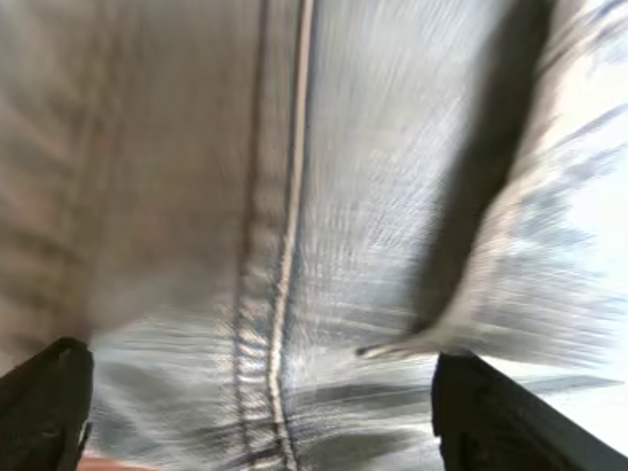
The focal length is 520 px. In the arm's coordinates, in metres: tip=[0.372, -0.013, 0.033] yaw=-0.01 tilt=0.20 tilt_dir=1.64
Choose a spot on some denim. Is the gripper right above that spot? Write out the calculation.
Denim: pixel (224, 92)
Spot straight below the gripper: (265, 292)
Gap right in the picture ≈ -0.009 m
Gap up in the picture ≈ 0.047 m
Picture right, in the arm's axes = (cos(yaw), sin(yaw)) = (cos(-0.01), sin(-0.01)) = (1.000, -0.010)
Picture up, in the arm's axes = (-sin(yaw), cos(yaw)) = (0.010, 1.000)
Move = gap right × picture right + gap up × picture up = -0.009 × (1.000, -0.010) + 0.047 × (0.010, 1.000) = (-0.009, 0.047) m
Goal = tip + move = (0.372, -0.013) + (-0.009, 0.047) = (0.363, 0.034) m
Length of the move = √((-0.009)² + 0.047²) = 0.048 m
Lined up (within 0.02 m)? 0.048 ≥ 0.02, so no
